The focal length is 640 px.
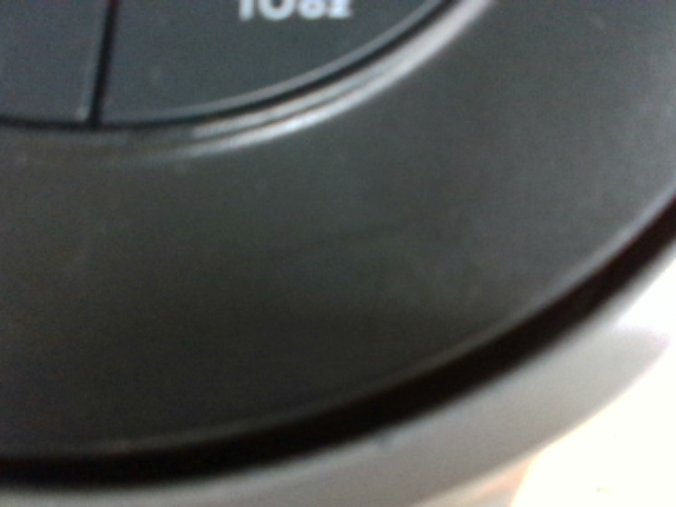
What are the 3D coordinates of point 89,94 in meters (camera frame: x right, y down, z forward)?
(-0.018, -0.011, 0.046)

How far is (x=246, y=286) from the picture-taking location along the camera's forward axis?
43 millimetres

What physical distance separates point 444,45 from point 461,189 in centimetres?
1.1

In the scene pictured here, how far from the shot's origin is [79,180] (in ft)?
0.145

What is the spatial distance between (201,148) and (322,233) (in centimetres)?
1.0

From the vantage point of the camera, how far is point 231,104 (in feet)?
0.151

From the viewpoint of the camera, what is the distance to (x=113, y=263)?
0.043 metres

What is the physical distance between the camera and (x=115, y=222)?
0.142ft

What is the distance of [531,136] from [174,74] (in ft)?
0.084

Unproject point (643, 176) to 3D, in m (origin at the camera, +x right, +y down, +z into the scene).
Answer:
(0.021, -0.005, 0.045)

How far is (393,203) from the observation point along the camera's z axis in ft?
0.146

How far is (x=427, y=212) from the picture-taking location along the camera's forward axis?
0.044 metres

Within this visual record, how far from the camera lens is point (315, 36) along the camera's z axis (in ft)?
0.156

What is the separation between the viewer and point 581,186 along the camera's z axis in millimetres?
45

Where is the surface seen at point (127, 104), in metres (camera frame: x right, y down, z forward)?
(-0.016, -0.010, 0.046)

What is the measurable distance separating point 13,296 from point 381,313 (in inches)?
0.93

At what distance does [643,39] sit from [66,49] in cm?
4.2

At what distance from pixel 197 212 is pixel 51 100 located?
13 millimetres
